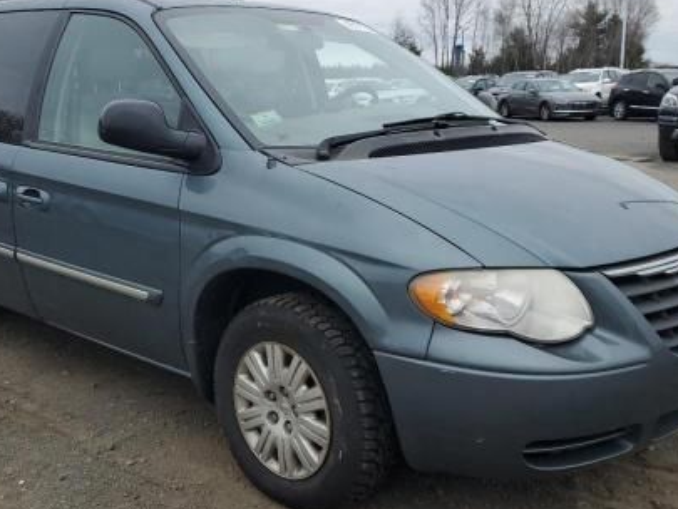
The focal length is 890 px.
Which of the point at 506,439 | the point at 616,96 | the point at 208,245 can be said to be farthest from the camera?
the point at 616,96

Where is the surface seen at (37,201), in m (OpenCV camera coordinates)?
(-1.29, -0.23, 3.74)

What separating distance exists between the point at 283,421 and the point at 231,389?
255 mm

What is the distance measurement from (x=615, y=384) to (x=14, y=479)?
214cm

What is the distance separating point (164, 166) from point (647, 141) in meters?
16.8

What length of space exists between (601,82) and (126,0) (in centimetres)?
2993

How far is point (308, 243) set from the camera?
2.81 metres

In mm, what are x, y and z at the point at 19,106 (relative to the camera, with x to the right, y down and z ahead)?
(-1449, -672, 3969)

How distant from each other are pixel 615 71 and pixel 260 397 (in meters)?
33.2

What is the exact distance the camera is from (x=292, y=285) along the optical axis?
9.73ft

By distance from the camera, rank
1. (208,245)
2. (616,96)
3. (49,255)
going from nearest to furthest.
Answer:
1. (208,245)
2. (49,255)
3. (616,96)

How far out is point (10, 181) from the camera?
3.88m

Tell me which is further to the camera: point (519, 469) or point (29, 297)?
point (29, 297)

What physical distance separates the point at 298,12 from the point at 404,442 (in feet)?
7.39

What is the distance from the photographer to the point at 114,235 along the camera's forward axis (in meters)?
3.42

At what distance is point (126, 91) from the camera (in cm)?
353

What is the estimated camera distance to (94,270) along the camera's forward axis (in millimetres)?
3533

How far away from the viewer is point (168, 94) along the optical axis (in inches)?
132

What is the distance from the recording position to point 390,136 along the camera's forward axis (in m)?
3.33

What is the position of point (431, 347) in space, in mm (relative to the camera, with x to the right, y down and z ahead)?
(262, 265, 2557)

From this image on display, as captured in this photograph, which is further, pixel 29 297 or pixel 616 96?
pixel 616 96

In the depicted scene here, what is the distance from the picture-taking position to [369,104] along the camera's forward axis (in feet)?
12.0
